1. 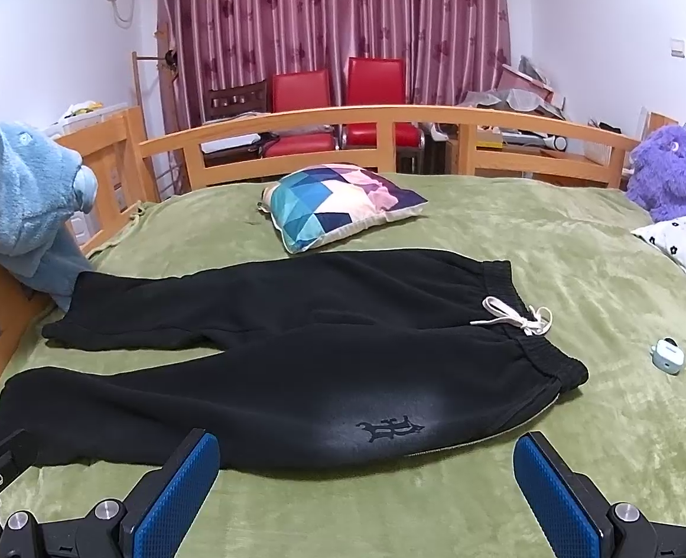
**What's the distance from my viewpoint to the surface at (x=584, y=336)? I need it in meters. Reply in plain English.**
Its depth is about 0.492 m.

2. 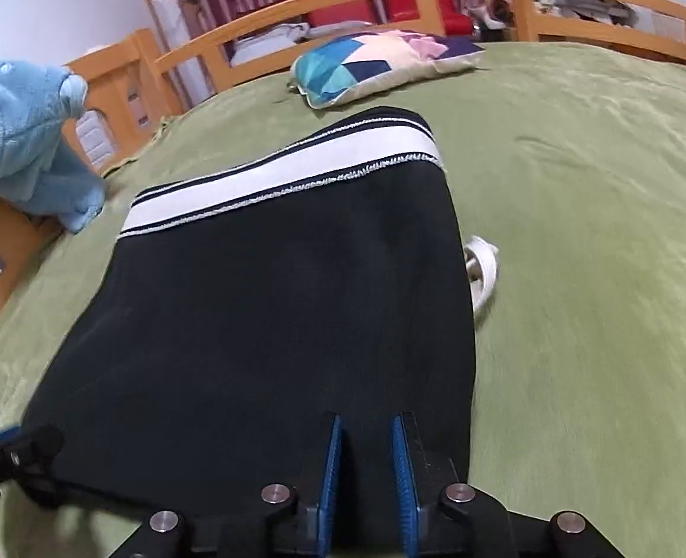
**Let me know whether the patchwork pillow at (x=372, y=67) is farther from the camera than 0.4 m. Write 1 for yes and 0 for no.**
1

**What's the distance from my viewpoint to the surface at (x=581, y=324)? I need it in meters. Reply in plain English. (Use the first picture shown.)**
0.516 m.

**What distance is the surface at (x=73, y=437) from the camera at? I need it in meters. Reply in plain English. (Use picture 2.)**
Estimated at 0.156 m.

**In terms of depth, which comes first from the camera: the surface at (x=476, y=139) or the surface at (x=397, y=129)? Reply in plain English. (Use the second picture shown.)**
Looks like the surface at (x=397, y=129).

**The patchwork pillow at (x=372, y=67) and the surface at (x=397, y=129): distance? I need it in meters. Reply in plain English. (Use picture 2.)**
Best guess: 0.429 m.

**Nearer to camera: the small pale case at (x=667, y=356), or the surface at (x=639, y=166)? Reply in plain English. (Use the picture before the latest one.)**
It looks like the small pale case at (x=667, y=356) is nearer.

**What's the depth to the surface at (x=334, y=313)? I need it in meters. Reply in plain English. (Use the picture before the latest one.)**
It's roughly 0.562 m from the lens.

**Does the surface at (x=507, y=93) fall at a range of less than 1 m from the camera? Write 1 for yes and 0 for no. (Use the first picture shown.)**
0

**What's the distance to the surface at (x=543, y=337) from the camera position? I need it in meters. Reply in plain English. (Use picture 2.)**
Its depth is about 0.171 m.

